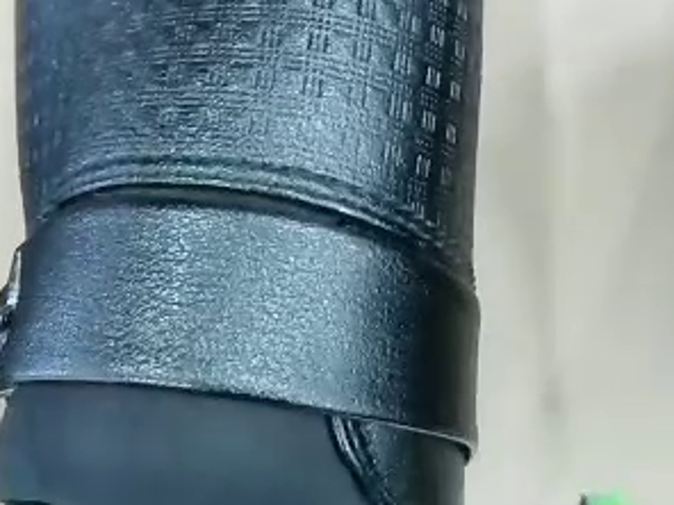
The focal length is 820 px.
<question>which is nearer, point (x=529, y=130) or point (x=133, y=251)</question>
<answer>point (x=133, y=251)</answer>
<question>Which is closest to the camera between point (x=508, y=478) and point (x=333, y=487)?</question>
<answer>point (x=333, y=487)</answer>
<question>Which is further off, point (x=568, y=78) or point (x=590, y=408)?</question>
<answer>point (x=590, y=408)</answer>
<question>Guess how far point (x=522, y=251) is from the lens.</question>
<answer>approximately 17.4 centimetres</answer>
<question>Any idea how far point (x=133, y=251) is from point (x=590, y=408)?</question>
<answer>approximately 12.5 centimetres</answer>
